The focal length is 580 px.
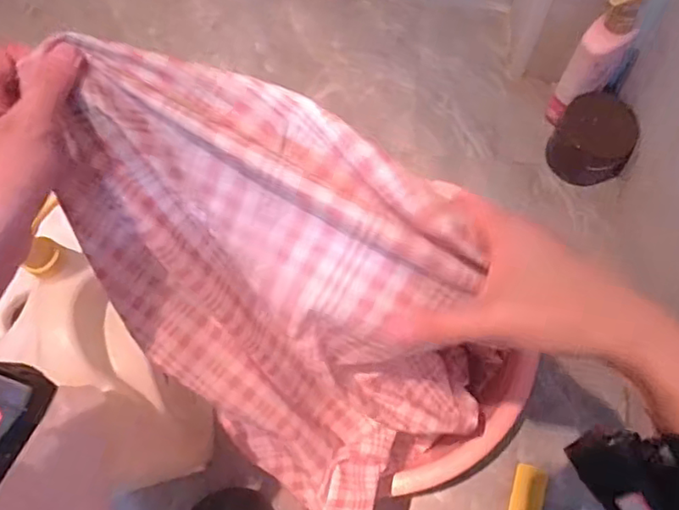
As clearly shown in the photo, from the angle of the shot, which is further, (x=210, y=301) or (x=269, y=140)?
(x=210, y=301)

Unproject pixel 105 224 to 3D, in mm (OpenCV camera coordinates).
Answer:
(-151, -20, 386)

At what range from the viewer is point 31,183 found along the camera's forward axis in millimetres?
298

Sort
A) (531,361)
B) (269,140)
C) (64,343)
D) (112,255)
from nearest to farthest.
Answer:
(269,140)
(112,255)
(64,343)
(531,361)

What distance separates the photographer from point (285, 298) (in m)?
0.36

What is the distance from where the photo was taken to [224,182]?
0.35 metres

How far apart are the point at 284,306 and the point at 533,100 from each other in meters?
0.65

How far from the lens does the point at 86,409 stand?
0.48 meters

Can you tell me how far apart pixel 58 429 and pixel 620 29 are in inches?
29.10

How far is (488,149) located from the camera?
2.798 ft

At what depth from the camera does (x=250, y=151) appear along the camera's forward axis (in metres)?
0.32

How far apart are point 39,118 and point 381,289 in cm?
20.4

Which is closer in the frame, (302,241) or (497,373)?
(302,241)

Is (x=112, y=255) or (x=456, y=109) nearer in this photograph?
(x=112, y=255)

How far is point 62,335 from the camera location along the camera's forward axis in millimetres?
541

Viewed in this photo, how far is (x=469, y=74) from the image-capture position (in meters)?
0.87

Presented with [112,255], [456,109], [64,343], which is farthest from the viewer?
[456,109]

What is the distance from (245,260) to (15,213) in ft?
0.41

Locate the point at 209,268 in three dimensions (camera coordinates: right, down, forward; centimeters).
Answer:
(-9.2, 1.0, 42.3)

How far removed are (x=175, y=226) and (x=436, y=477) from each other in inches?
13.88

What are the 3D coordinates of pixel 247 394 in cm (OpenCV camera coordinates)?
(-6.9, 10.5, 44.6)

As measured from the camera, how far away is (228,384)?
1.462 feet

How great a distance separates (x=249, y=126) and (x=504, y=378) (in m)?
0.40
